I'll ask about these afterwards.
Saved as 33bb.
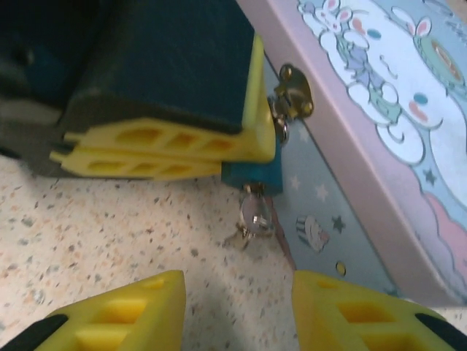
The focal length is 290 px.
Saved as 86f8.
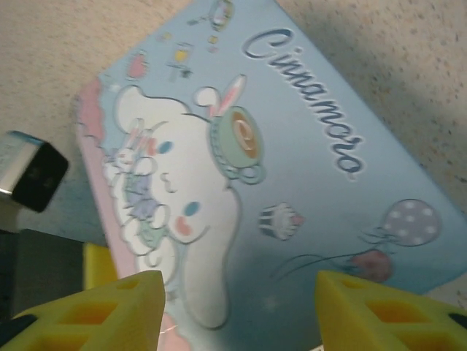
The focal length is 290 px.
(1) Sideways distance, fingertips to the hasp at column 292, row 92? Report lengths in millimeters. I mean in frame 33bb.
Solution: 20mm to the right
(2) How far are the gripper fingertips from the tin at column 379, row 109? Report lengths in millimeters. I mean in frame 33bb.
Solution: 78mm
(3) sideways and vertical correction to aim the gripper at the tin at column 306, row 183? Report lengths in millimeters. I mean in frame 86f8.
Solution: 26mm to the right and 22mm up
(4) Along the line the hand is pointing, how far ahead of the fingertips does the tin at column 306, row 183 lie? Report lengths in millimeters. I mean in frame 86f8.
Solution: 30mm
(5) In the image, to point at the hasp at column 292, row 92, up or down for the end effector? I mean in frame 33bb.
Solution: Up
